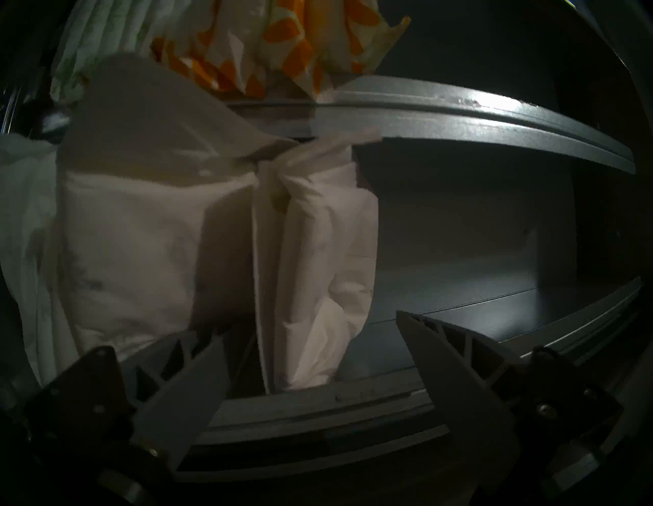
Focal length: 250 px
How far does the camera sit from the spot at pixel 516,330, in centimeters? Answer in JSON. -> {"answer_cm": 20.3}
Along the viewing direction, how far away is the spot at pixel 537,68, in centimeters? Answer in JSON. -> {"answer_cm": 20.5}
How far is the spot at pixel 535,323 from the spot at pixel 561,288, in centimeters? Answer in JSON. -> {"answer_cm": 5.8}
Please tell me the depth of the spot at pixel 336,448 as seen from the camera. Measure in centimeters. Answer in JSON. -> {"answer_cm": 9.2}
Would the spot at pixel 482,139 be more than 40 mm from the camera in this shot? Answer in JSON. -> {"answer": true}
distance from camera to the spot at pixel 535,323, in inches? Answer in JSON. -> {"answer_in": 8.2}
